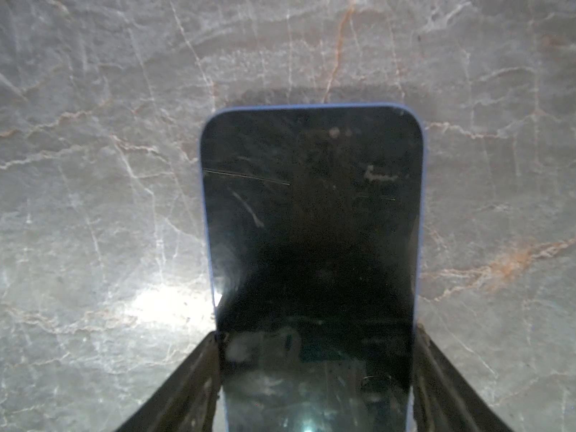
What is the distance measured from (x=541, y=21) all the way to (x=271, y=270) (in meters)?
0.116

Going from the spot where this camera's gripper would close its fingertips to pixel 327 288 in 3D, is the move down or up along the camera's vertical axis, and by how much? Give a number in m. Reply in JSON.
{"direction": "up", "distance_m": 0.025}

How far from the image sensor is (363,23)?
75 mm

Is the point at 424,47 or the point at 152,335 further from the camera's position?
the point at 152,335

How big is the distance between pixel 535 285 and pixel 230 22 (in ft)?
0.462

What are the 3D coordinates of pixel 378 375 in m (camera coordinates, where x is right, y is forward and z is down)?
(0.033, 0.086, 0.053)

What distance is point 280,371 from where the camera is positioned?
90 mm

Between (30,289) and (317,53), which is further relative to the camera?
(30,289)

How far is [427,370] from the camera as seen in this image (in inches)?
3.12

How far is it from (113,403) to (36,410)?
33 millimetres

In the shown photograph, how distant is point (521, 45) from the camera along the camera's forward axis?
0.070 metres

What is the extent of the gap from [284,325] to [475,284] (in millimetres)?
73

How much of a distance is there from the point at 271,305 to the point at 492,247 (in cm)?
8.3

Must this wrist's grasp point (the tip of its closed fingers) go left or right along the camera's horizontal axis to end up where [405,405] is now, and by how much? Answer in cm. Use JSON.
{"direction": "right", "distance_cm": 3.4}

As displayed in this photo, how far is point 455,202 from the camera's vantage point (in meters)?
0.082

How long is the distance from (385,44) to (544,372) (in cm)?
13.5

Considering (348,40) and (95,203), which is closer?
(348,40)

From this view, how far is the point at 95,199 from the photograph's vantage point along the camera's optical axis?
0.318ft

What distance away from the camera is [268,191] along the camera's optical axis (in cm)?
7.8

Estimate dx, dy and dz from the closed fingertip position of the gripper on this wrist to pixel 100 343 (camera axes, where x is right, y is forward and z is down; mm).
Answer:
(-84, 13, 1)

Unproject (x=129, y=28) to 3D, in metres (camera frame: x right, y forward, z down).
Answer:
(-0.051, 0.084, -0.058)

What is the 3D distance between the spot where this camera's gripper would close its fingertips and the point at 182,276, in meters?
0.055

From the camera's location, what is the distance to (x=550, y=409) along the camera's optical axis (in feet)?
0.306

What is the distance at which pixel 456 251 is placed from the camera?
0.280 feet

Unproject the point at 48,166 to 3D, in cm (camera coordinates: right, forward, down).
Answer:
(-8.5, 9.7, -1.7)
